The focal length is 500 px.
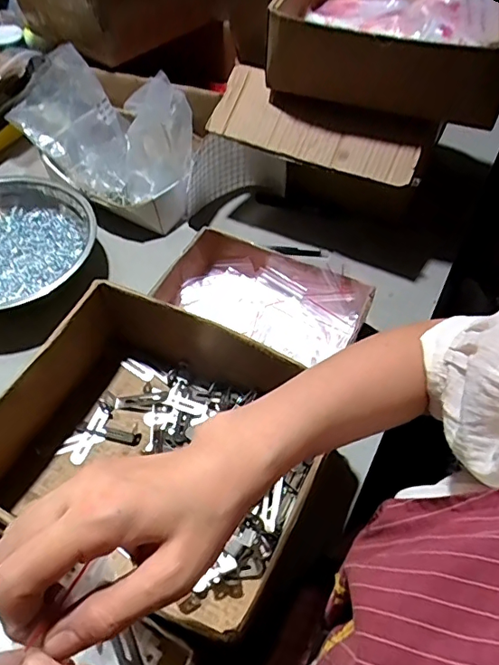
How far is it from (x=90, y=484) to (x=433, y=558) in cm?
16.9

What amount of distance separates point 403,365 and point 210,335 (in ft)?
0.781

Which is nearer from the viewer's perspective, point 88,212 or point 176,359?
point 176,359

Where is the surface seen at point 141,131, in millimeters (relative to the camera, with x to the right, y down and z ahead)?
(-160, -298, 746)

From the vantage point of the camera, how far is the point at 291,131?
0.677 metres

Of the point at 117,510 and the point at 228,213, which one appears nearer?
the point at 117,510

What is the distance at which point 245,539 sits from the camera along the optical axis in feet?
1.620

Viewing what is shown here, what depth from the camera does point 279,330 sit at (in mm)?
637

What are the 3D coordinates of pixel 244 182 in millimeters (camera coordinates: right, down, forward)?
(-8, -254, 854)

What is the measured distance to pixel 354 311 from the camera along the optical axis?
0.664 metres

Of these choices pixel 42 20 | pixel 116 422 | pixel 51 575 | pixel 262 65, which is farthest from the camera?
pixel 42 20

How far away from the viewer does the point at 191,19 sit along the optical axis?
835 mm

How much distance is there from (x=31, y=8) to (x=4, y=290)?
0.480m

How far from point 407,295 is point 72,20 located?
0.656 meters

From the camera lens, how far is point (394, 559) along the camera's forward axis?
0.852ft

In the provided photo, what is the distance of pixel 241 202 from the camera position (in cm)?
82.9

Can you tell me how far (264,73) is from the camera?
25.75 inches

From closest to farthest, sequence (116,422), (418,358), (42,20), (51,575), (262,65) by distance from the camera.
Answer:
(51,575)
(418,358)
(116,422)
(262,65)
(42,20)

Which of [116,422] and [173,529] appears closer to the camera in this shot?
[173,529]

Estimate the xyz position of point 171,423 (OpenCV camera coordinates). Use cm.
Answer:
(-9.0, 10.5, 58.1)

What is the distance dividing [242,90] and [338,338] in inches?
14.12

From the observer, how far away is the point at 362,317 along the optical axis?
602 mm

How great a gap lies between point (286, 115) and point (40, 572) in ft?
2.040
